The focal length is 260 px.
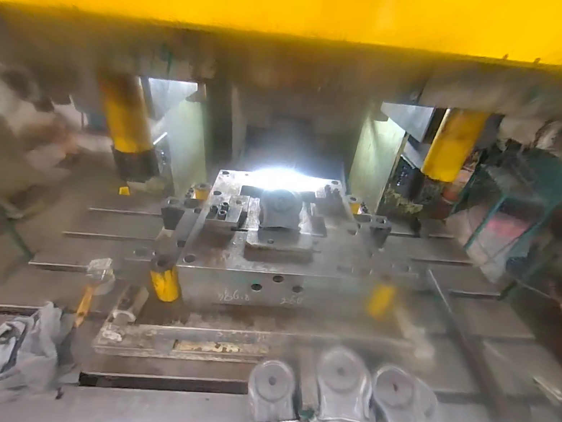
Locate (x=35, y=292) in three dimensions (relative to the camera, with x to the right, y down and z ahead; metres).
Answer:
(-0.723, 0.240, 0.755)

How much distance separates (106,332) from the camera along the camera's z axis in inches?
18.26

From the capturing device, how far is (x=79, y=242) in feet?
2.979

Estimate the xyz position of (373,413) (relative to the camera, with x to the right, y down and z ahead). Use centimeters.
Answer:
(18.2, 40.0, 50.8)

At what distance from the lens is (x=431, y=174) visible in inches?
15.58

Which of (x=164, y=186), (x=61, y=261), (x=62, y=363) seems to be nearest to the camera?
(x=62, y=363)

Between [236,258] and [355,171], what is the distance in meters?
1.167

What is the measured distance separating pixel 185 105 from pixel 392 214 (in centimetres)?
100.7

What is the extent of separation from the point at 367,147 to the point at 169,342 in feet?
3.923

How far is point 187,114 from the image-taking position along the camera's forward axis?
3.580ft

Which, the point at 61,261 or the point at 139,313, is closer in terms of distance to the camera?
the point at 139,313

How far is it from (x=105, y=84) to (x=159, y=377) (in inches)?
23.62

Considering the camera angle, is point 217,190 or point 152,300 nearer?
point 152,300

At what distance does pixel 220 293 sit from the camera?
1.721 feet

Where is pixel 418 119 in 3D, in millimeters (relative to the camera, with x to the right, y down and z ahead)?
(239, -160, 448)

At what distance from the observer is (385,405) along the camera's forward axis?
20.14 inches

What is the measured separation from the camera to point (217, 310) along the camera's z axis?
554 mm

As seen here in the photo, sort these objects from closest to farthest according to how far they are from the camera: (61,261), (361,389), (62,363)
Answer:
(361,389), (62,363), (61,261)

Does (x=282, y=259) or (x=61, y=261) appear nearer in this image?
(x=282, y=259)

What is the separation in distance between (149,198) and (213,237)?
2.246ft

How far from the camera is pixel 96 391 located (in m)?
0.528

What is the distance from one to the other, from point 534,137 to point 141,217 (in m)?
1.067

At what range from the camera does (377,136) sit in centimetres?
119.1
